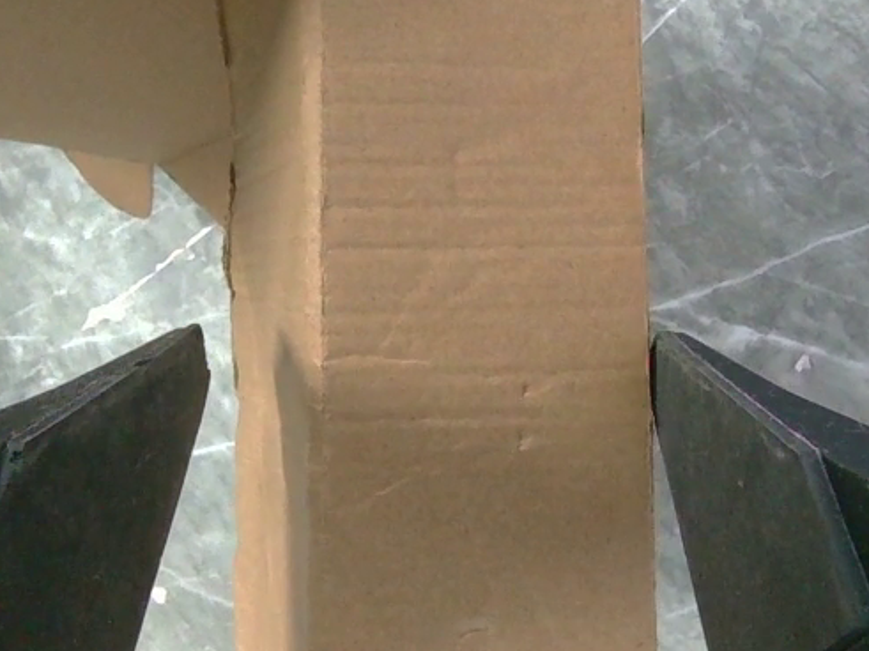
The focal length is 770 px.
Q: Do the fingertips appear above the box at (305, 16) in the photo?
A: No.
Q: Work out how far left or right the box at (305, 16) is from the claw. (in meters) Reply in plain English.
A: I'd say 0.022 metres left.
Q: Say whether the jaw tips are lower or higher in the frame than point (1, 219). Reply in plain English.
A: In the frame, the jaw tips appear lower than point (1, 219).
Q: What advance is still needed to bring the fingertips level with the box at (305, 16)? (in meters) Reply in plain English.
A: Around 0.040 metres to go.
